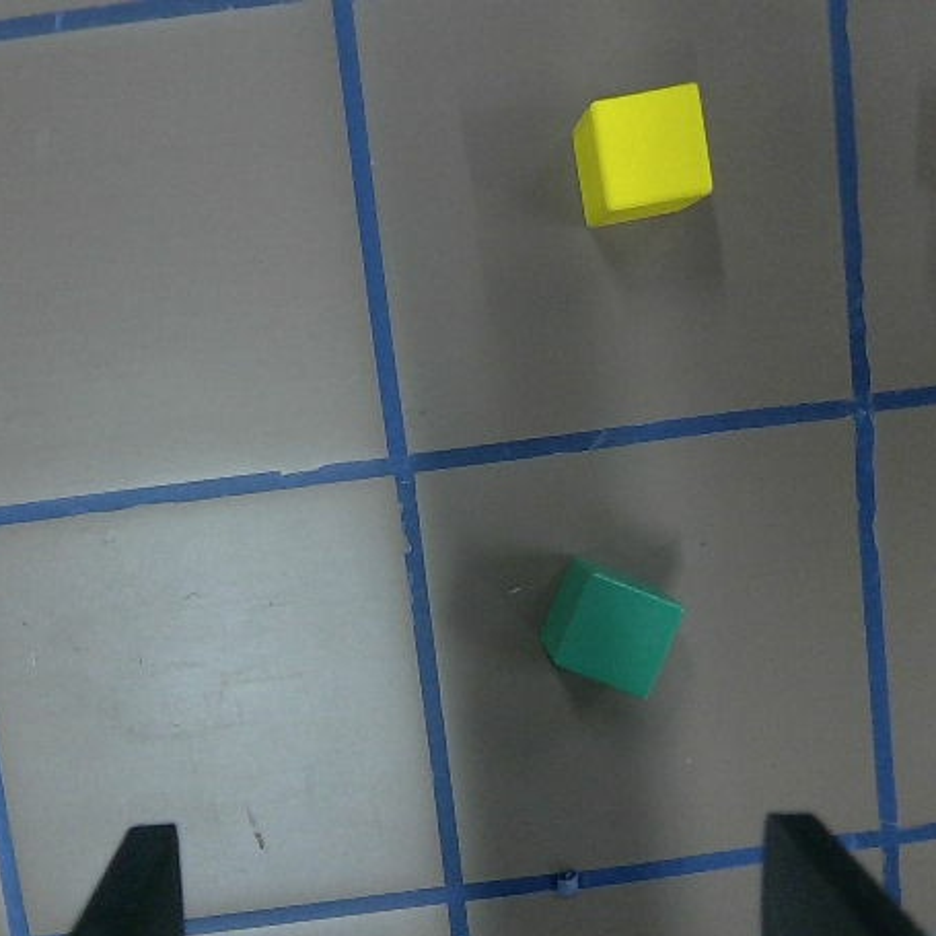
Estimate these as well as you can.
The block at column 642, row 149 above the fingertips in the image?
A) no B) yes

B

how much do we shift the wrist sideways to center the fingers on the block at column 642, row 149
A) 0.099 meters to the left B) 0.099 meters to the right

B

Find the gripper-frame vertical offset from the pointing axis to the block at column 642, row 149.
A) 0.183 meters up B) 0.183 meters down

A

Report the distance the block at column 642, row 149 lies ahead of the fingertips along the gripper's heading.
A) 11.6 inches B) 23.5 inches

A

